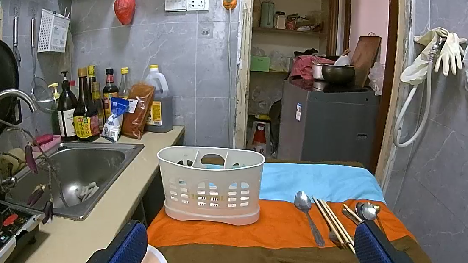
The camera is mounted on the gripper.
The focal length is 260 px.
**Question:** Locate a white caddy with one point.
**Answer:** (210, 184)

